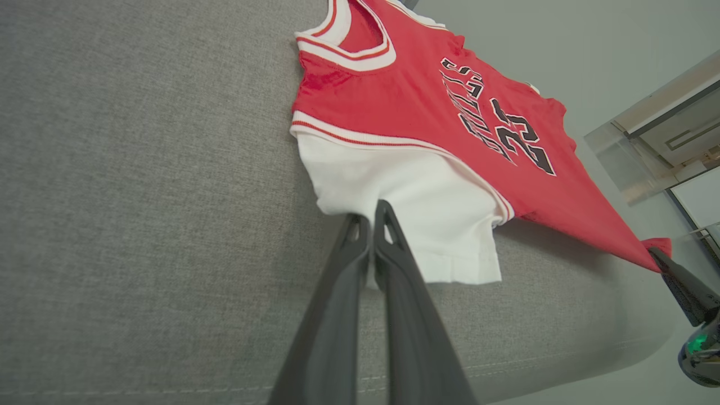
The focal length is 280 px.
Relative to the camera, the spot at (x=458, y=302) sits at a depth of eighteen centimetres.
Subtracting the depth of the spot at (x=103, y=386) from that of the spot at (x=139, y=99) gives three centimetres.
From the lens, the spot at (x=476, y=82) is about thirty-two centimetres away.
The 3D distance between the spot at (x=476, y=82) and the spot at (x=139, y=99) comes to thirty-three centimetres.
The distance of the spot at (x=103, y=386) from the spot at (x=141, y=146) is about nine centimetres.
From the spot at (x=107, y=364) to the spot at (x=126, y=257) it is four centimetres.
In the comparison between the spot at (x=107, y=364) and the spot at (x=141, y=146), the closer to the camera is the spot at (x=107, y=364).
